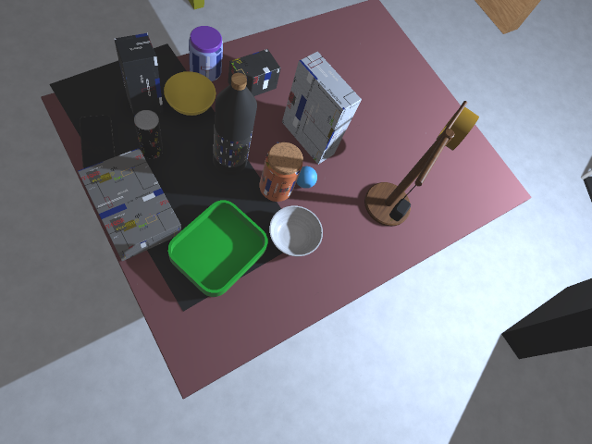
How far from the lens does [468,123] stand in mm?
1056

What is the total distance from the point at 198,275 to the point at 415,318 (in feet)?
3.924

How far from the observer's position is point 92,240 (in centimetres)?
181.2

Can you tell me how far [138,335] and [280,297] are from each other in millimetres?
887

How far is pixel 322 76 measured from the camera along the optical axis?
3.383ft

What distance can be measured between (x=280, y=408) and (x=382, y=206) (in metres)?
0.937

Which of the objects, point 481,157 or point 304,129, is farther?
point 481,157

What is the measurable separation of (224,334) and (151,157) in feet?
1.538

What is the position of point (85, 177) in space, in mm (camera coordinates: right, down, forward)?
(-471, -100, 1021)

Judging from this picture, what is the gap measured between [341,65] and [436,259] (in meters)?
1.070

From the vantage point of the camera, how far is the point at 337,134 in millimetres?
1118

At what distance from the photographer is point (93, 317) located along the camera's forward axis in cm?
170.0

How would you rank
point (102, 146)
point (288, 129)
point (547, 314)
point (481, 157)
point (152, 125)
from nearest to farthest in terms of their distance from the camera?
1. point (152, 125)
2. point (102, 146)
3. point (288, 129)
4. point (481, 157)
5. point (547, 314)

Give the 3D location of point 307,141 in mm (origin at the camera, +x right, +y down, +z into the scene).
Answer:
(30, -211, 1200)

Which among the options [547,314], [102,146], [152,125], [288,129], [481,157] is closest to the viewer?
[152,125]

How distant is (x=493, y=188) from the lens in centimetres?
130.2

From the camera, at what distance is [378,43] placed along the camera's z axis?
1.440m

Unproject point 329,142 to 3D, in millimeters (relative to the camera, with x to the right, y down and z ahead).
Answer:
(84, -197, 1133)

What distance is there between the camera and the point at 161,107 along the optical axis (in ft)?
3.848

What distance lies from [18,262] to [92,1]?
4.484 ft

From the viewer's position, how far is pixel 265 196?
1141mm

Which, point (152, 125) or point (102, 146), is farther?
point (102, 146)

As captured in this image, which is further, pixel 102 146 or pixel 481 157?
pixel 481 157
